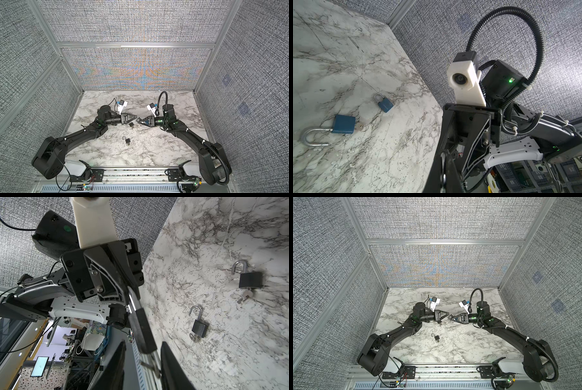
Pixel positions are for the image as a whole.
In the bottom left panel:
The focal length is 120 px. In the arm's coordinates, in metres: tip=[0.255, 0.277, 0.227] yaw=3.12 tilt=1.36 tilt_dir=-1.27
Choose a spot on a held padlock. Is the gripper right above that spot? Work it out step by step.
Held padlock: at (143, 329)
Where the gripper would land: (255, 366)
Offset right in the picture: about 0.019 m (measured in the arm's xy plane; from this camera angle, the point appears left of the landing spot)
Offset up in the picture: about 0.006 m
Picture right, in the arm's axes = (cos(yaw), sin(yaw)) = (cos(3.12), sin(3.12)) = (-1.000, 0.022)
Picture up, in the arm's axes = (-sin(yaw), cos(yaw)) = (-0.022, -1.000)
Move = offset right * picture right + offset up * picture up = 0.019 * (-1.000, 0.022) + 0.006 * (-0.022, -1.000) = (-0.019, -0.006) m
Goal = tip + move = (0.255, 0.277) + (-0.019, -0.006) = (0.236, 0.271) m
Length of the move = sqrt((-0.019)^2 + (-0.006)^2) = 0.01992 m
Lined up (within 0.02 m)? 0.01992 < 0.02, so yes
